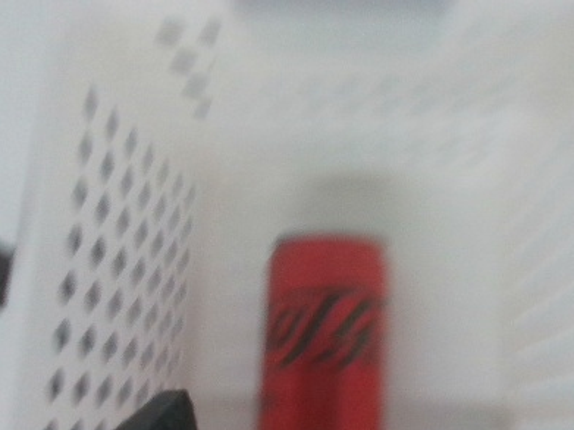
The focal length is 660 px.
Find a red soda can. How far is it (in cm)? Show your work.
Pixel: (320, 391)
Opposite edges: (263, 380), (380, 384)
Size in the image = sqrt((380 - 263)^2 + (384 - 380)^2) = 117 px
True size ≈ 4.6 cm
Depth = focal length * true size / size in the image = 660 * 4.6 / 117 = 25.9 cm
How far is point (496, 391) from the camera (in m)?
0.305
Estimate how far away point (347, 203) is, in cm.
32.8
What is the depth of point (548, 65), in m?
0.250
